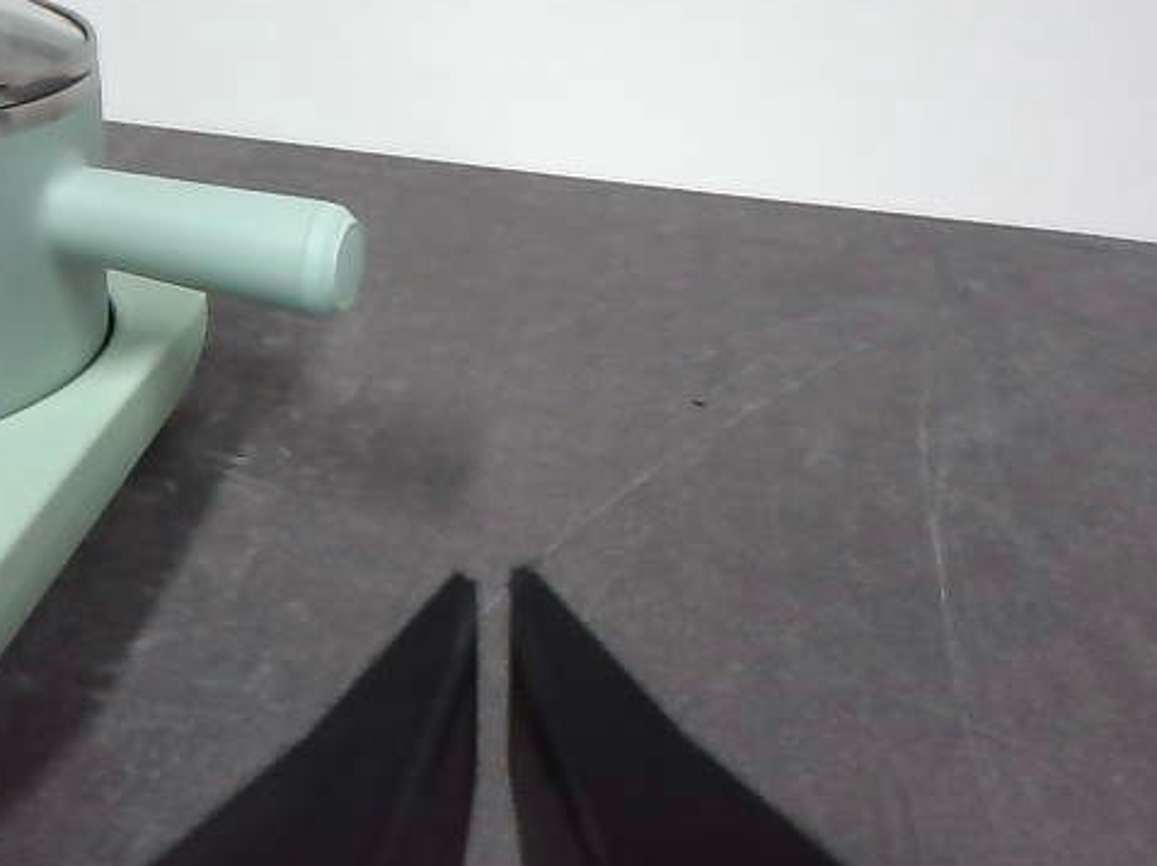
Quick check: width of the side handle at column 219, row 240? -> Edge to edge, the side handle at column 219, row 240 spans 2.9 cm.
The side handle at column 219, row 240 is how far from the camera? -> The side handle at column 219, row 240 sits 29.2 cm from the camera.
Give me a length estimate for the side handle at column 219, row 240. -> The physical length of the side handle at column 219, row 240 comes to roughly 8.6 cm.
